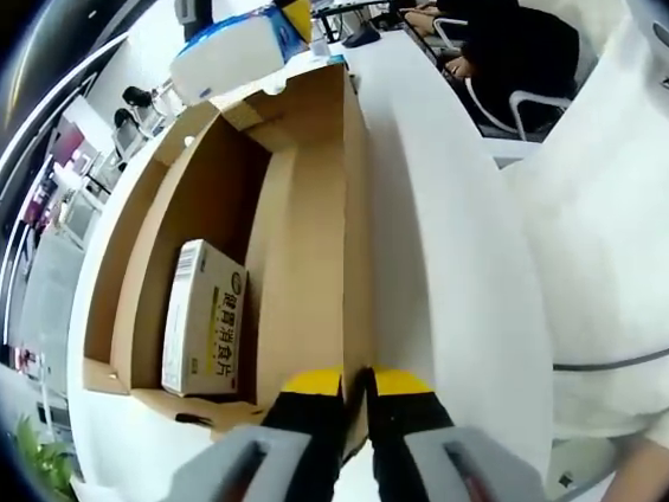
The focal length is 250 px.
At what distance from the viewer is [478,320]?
5.96 inches

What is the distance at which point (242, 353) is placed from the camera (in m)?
0.202

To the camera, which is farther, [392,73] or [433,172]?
[392,73]

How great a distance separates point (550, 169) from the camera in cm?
16.2

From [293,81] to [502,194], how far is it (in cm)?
23.3

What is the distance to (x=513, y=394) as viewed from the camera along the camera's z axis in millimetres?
118

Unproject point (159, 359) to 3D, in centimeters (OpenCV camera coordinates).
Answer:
(-13.9, 8.2, 14.6)

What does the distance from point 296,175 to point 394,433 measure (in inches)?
10.30

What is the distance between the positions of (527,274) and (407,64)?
1.320 ft

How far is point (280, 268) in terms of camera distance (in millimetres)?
225

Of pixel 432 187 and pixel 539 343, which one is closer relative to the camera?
pixel 539 343

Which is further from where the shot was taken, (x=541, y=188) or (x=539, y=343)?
(x=541, y=188)

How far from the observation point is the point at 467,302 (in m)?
0.160

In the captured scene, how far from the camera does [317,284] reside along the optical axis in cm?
20.5

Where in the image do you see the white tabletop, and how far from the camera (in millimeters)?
(454,244), 182 millimeters

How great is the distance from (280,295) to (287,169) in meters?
0.152

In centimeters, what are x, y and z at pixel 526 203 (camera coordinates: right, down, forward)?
(17.3, -4.6, 17.5)

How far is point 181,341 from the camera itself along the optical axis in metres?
0.147
